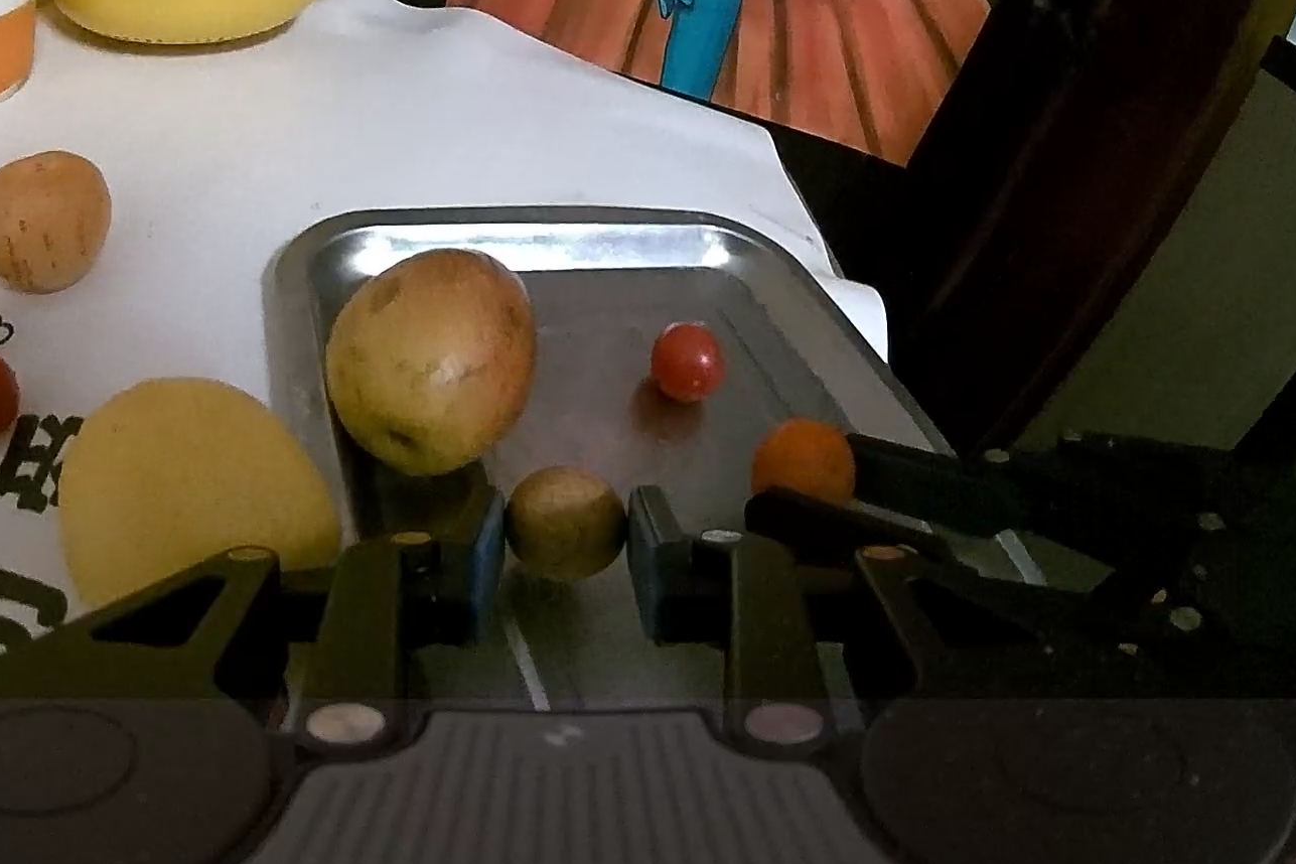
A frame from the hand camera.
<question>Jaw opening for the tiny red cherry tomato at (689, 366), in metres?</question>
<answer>That'd be about 0.024 metres.</answer>
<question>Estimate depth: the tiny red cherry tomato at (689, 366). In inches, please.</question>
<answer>It's roughly 9.1 inches from the lens.</answer>
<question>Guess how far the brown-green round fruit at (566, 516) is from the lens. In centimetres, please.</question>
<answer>Maybe 13.9 centimetres.</answer>
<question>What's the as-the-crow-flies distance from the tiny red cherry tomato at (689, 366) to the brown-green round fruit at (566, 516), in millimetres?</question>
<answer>104 millimetres</answer>
